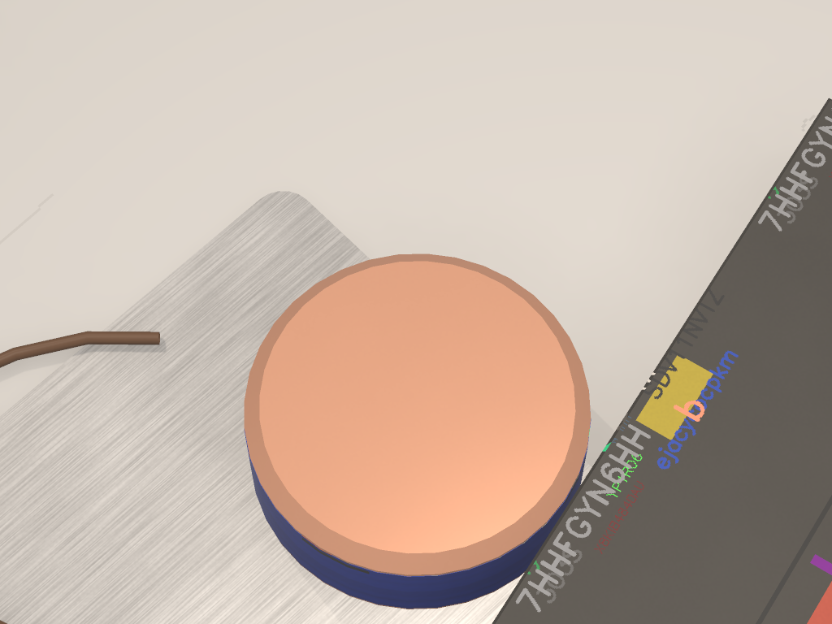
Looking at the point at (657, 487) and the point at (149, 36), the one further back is the point at (149, 36).
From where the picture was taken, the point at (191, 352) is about 61.2 cm away.
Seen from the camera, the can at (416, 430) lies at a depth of 56.6 cm.
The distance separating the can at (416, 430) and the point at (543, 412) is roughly 3.1 cm.
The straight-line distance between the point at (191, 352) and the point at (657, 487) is 13.1 cm.
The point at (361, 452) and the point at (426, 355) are 3.0 cm apart.
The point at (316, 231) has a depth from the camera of 62.7 cm.
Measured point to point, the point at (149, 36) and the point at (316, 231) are 7.8 cm apart.
